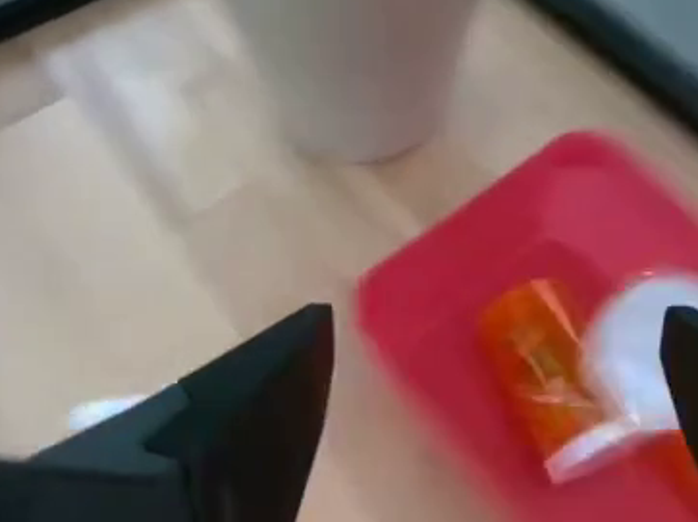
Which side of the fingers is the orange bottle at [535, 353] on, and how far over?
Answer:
From here, 2.7cm to the right.
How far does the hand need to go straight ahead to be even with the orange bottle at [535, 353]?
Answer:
I'd say 11.4cm.
